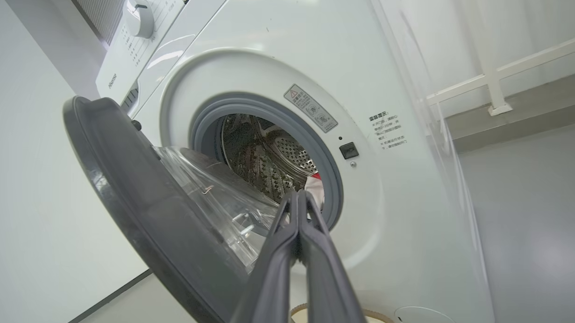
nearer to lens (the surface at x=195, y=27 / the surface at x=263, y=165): The surface at x=195, y=27
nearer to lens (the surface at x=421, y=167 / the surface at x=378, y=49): The surface at x=378, y=49
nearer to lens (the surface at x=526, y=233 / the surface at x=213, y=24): The surface at x=213, y=24
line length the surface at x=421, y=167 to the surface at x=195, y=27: 347 mm
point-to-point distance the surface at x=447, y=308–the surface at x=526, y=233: 329 mm
